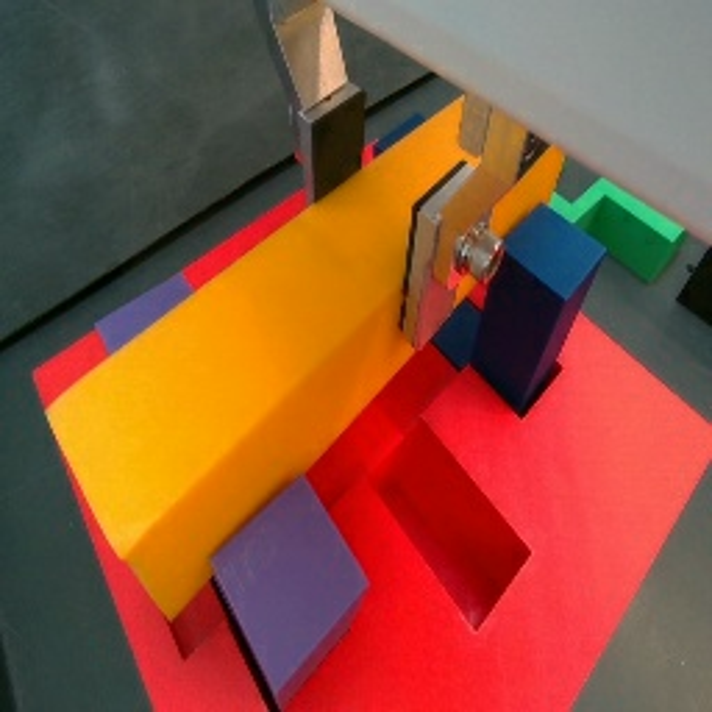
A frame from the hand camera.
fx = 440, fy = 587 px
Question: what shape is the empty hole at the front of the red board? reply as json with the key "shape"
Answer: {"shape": "rectangle"}

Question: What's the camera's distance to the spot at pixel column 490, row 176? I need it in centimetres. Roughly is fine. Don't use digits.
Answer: eleven centimetres

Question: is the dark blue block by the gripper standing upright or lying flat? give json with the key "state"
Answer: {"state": "upright"}

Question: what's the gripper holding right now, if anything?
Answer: it's holding a long yellow-orange block between its fingers.

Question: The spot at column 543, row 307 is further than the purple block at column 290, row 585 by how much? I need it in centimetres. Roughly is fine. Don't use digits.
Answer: five centimetres

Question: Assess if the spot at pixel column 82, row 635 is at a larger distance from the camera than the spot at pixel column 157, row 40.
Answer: no

